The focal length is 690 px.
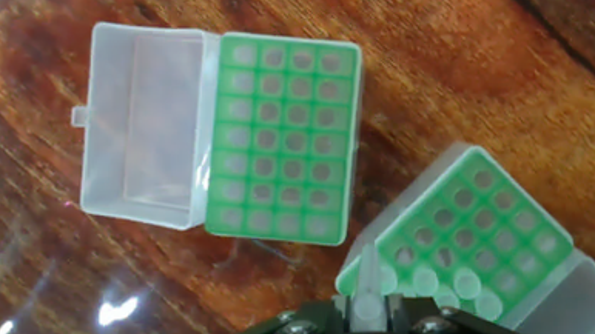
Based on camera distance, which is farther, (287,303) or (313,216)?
(287,303)

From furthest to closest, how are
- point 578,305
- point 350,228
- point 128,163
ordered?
point 350,228 → point 128,163 → point 578,305

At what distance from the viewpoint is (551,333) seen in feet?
1.619

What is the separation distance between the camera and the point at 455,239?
0.416m

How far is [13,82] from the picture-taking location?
0.586 metres

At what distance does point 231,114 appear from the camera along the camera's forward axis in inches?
16.84

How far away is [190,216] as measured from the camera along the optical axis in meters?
0.449

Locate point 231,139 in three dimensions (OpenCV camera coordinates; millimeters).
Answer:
(-39, -17, 429)

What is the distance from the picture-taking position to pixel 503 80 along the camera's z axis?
0.529 m

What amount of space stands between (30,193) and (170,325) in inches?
6.10

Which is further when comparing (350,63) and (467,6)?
(467,6)

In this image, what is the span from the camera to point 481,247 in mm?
414

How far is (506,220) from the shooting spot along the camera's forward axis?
41.1cm

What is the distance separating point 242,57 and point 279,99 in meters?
0.033

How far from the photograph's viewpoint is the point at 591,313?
466 mm

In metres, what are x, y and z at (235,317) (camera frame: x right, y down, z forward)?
(-0.049, 0.121, 0.582)

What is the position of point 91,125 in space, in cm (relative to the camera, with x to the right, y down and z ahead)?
(-13.8, -2.9, 49.3)

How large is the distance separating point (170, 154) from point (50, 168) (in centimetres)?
12.5

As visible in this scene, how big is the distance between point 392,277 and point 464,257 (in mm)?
45

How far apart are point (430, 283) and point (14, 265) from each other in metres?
0.360

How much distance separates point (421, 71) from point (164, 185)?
213 mm

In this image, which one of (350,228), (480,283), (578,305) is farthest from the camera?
(350,228)

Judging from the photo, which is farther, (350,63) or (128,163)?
(128,163)
